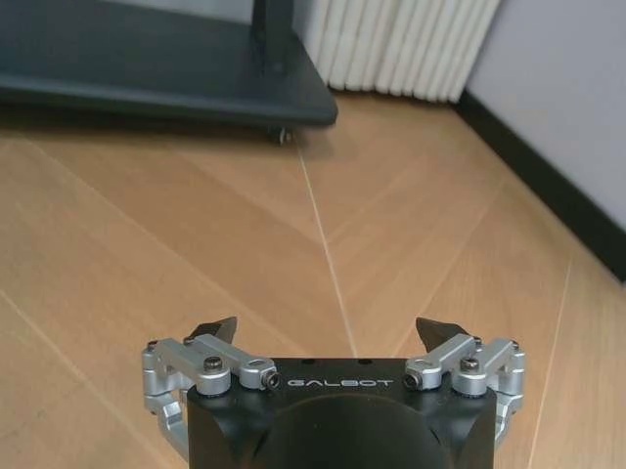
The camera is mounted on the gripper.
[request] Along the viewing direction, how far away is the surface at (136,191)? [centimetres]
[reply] Its depth is about 47.7 cm.
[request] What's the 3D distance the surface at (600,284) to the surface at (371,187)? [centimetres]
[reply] Straight line: 35.3 cm.
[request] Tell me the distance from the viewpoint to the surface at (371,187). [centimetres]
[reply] It's roughly 59.5 cm from the lens.
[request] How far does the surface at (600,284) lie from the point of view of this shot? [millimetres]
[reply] Its depth is about 532 mm.
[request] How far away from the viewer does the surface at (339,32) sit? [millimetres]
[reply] Around 741 mm.
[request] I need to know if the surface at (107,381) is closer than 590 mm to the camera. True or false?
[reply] true
